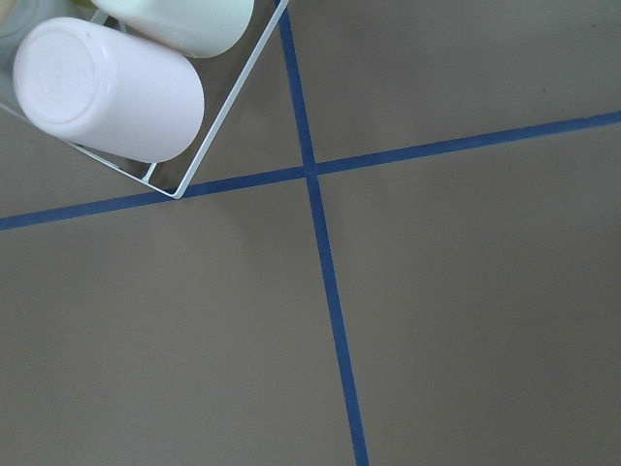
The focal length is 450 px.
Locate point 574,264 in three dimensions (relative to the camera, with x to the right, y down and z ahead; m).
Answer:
(0.216, 0.024, 0.368)

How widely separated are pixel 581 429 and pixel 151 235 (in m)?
0.381

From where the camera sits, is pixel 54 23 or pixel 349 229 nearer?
pixel 54 23

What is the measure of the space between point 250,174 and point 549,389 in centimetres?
29.8

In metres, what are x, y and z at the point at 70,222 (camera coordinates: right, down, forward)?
(-0.198, -0.011, 0.370)

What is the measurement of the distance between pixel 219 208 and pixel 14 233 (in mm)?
170

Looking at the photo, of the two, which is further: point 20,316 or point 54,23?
point 20,316

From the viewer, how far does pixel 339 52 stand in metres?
0.380

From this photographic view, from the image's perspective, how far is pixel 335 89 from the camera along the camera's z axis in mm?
378

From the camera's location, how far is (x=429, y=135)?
375mm

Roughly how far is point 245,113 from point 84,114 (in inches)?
6.87

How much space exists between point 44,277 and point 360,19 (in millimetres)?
338

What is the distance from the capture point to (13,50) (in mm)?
224

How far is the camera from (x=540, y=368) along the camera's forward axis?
36.3 centimetres

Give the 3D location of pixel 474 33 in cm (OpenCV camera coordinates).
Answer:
(13.9, -17.1, 38.1)

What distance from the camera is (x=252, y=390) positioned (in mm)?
362

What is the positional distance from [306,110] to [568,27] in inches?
9.21

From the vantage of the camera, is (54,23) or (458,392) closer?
(54,23)

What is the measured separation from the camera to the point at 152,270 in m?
0.368

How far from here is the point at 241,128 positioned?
37.5 cm

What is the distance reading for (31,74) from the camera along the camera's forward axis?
21.8 centimetres
